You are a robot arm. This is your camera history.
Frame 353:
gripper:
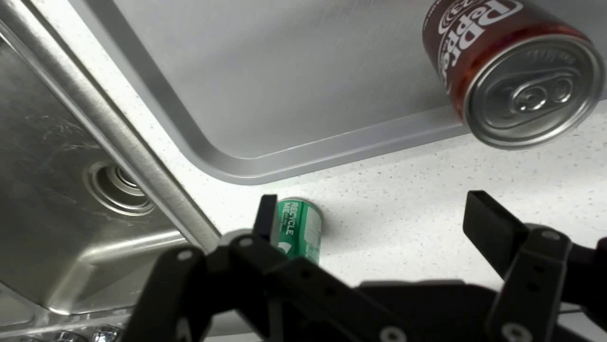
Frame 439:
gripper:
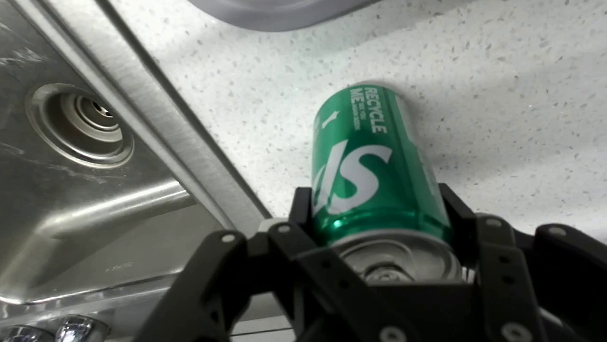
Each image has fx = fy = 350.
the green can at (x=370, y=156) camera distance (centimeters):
14.5
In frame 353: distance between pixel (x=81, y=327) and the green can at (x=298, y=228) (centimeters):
49.6
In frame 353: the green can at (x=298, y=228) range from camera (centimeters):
31.2
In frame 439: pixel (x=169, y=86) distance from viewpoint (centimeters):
20.3
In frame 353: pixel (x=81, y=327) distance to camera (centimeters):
57.4
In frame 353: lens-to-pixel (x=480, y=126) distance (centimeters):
16.0
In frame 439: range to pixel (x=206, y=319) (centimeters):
8.3
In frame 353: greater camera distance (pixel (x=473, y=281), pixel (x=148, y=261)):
pixel (x=148, y=261)
